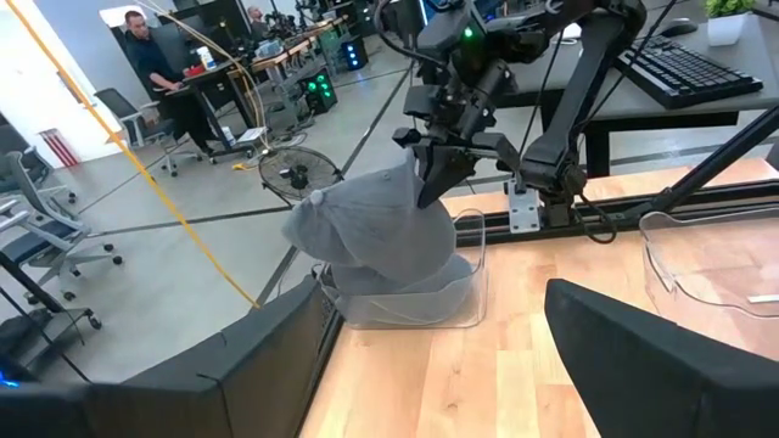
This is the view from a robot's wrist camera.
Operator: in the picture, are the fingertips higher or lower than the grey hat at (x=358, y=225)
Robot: lower
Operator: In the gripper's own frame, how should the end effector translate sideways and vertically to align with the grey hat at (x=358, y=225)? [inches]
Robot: left: 2.2, then down: 4.6
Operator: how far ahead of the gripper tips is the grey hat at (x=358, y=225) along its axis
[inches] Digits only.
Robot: 14.6
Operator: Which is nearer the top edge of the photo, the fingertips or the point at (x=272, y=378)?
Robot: the fingertips
